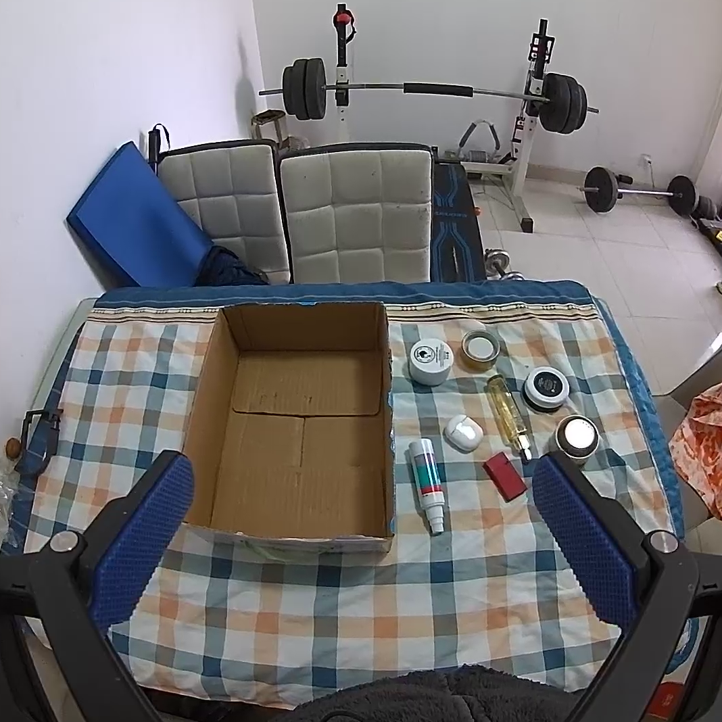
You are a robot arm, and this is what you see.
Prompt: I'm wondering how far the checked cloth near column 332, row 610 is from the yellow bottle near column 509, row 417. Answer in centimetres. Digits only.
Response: 39.3

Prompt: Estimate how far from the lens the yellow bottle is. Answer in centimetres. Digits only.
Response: 62.3

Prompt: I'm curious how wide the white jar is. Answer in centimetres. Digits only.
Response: 7.4

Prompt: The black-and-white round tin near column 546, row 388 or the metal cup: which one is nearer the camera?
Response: metal cup

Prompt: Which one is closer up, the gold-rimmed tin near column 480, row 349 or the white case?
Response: white case

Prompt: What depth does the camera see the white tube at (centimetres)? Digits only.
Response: 54.1

